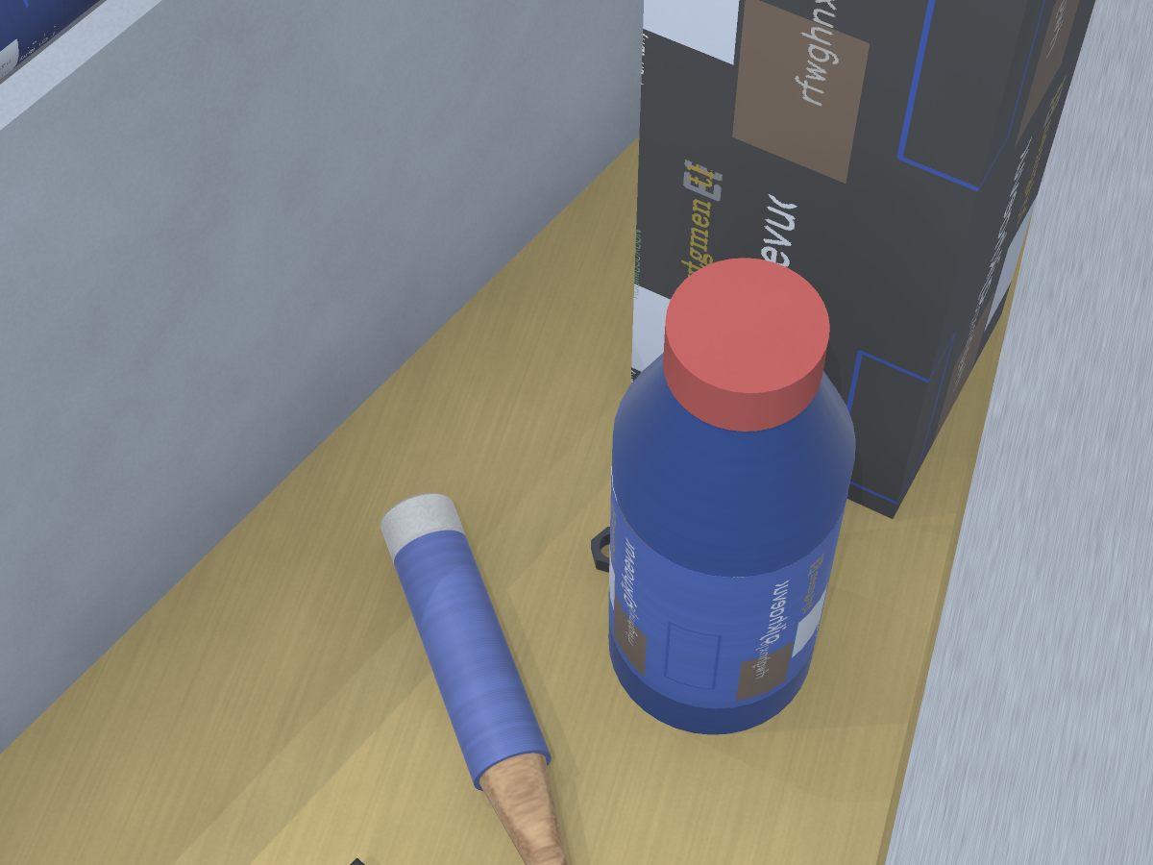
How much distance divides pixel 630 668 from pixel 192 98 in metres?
0.164

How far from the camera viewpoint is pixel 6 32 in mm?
540

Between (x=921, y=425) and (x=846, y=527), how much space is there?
4.0 centimetres

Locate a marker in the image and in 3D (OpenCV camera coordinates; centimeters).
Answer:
(476,672), at (-2.3, 5.4, 46.3)

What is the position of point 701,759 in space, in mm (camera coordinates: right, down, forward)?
(29, 75, 472)

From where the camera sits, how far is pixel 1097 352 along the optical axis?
4.652ft

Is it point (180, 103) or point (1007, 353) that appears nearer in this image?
point (180, 103)

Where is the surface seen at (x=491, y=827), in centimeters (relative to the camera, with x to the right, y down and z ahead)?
(-1.9, 8.9, 46.3)

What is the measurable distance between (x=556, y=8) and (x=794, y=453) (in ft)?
0.497

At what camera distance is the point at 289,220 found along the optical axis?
0.444 meters

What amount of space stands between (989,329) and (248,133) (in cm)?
20.6

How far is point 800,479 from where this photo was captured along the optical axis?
39.2cm

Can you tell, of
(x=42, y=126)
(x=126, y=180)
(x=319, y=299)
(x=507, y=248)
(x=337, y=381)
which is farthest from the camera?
(x=507, y=248)

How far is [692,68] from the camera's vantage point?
40.8 cm

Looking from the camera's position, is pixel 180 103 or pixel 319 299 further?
pixel 319 299

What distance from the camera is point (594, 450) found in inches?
20.29

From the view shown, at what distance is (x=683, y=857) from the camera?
1.508 ft

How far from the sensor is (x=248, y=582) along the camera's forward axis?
0.496 meters
